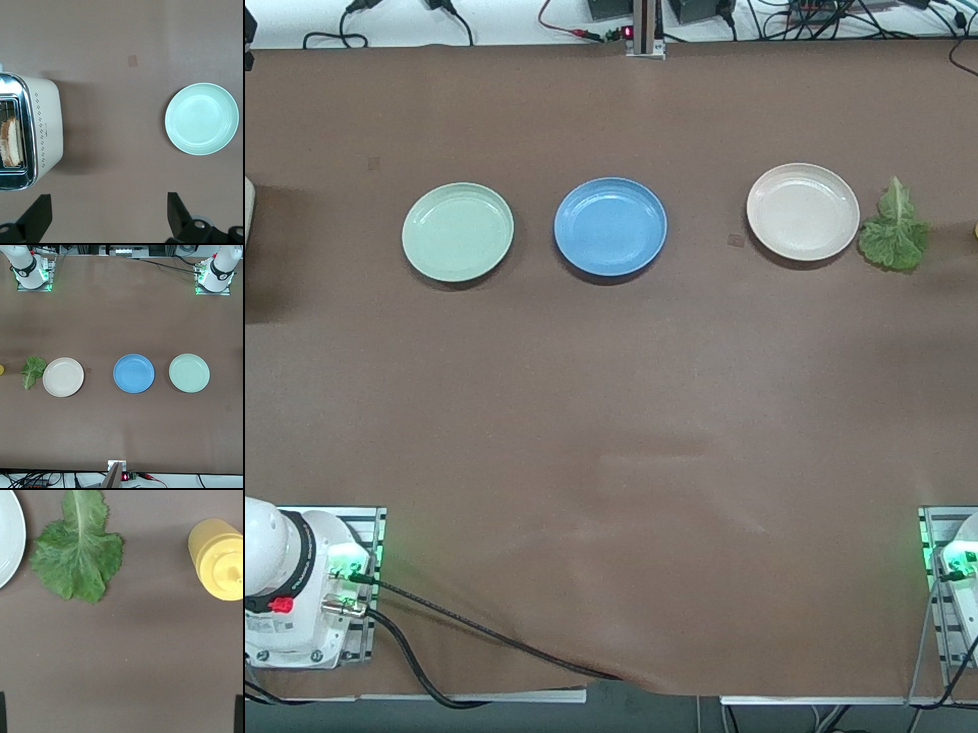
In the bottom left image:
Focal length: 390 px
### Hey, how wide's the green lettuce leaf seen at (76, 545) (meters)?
0.112

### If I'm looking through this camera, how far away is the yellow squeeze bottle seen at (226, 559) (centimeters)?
35.9

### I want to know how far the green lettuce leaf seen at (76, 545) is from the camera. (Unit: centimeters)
51.6

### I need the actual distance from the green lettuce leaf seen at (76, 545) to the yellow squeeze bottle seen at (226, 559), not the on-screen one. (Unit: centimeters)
23.1

